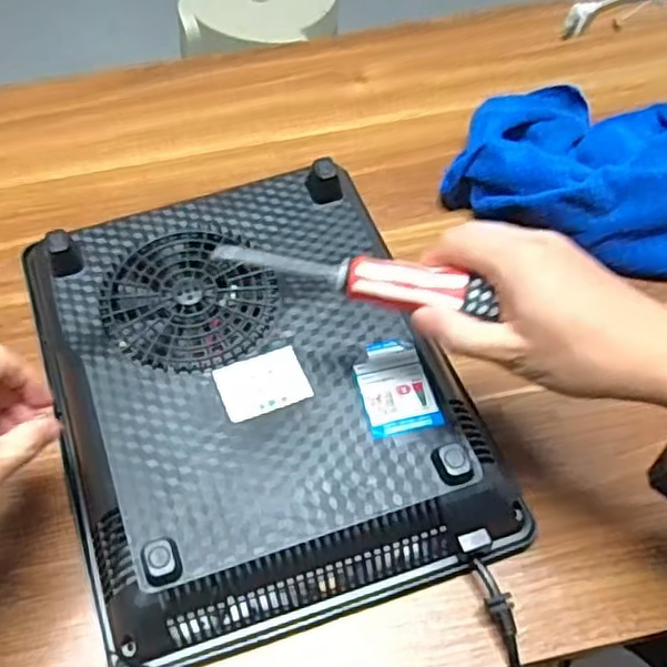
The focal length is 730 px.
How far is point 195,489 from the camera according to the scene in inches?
16.61

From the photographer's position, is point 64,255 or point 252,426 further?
point 64,255

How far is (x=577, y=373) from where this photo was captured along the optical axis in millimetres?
367

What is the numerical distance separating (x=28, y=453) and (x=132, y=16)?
6.413ft

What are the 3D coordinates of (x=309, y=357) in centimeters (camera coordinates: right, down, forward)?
(-1.7, 1.7, 47.6)

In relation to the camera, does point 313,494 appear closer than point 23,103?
Yes

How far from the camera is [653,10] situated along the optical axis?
2.614 feet

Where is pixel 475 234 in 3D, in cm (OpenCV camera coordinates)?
(7.4, -5.1, 39.8)

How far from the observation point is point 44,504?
0.462 metres

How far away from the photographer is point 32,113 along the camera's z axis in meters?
0.674

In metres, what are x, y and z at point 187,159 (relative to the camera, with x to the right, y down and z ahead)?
(-0.133, -0.155, 0.653)

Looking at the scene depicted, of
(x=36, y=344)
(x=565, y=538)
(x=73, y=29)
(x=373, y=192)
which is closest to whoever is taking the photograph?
(x=565, y=538)

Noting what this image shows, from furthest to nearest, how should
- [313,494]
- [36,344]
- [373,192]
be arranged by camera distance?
[373,192], [36,344], [313,494]

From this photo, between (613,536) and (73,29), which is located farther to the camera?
(73,29)

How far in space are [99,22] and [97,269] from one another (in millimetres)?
1787

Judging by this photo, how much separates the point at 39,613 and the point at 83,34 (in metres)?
1.960

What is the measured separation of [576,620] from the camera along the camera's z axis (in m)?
0.444

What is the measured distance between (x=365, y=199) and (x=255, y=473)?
0.931ft

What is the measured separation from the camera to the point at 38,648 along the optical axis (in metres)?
0.415

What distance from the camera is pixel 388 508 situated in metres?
0.421

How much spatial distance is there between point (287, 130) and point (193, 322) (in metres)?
0.262

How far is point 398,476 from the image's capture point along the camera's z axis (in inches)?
16.97

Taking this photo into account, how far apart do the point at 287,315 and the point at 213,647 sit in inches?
8.60
